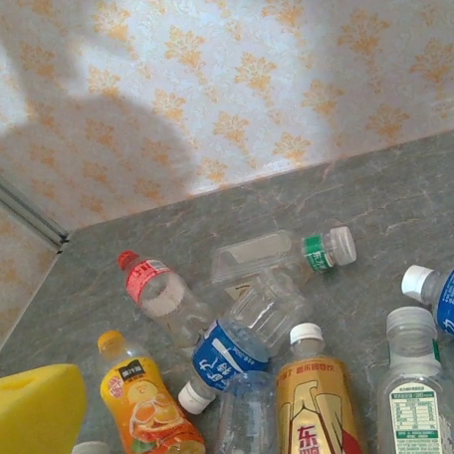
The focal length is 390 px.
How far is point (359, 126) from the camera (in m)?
0.540
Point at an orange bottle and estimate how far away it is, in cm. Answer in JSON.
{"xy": [163, 445], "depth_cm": 33.0}
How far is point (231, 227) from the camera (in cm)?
58.1
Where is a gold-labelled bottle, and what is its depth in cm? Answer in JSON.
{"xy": [320, 440], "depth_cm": 27.2}
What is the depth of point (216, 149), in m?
0.610
